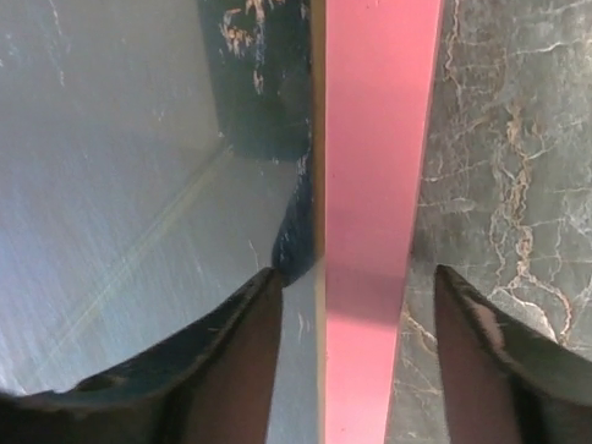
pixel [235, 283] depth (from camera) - 18.0 cm
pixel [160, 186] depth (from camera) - 16.2 cm
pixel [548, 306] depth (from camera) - 14.6 cm
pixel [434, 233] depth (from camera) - 14.2 cm
